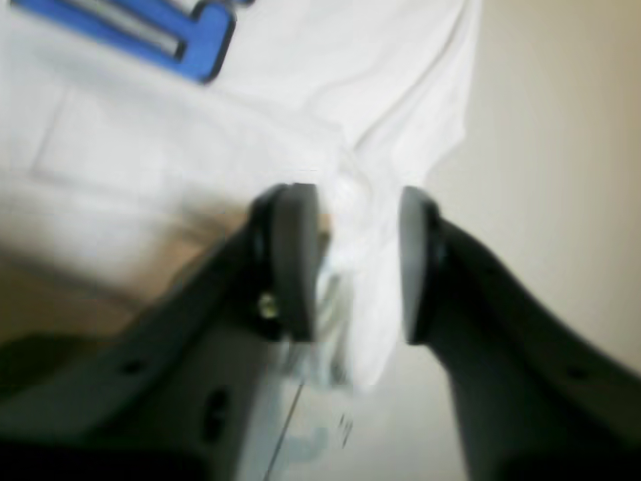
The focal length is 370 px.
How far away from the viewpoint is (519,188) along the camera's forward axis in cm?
25.0

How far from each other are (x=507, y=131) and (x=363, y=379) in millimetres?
196

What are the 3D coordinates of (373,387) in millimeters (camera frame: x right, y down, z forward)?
(29, 80, 198)

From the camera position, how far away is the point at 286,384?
182 mm

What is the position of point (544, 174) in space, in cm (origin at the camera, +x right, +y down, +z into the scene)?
(16.9, -5.0, 26.2)

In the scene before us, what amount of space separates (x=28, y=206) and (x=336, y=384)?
0.500 ft

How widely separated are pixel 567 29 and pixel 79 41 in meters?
0.346

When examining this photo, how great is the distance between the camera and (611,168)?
0.966 feet

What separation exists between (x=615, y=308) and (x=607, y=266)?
1.40 inches

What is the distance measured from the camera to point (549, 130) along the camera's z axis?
0.876 feet

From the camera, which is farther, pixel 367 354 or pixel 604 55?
pixel 604 55

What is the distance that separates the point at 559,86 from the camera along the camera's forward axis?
0.905 feet

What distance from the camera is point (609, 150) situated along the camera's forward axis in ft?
0.966

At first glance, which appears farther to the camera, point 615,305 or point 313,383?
point 615,305

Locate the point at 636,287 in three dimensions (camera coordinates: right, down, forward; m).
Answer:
(0.277, 0.041, 0.294)

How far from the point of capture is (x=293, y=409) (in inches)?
7.16

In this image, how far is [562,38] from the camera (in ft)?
0.931

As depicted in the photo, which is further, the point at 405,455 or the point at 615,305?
the point at 615,305

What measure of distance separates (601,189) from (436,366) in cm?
21.8

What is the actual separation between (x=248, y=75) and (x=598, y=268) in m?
0.295

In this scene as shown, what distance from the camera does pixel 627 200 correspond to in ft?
0.984
